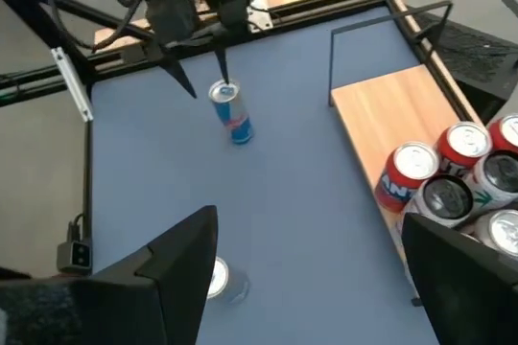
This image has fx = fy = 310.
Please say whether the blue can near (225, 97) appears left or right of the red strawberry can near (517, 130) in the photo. left
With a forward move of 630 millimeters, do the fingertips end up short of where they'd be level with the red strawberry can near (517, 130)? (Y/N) N
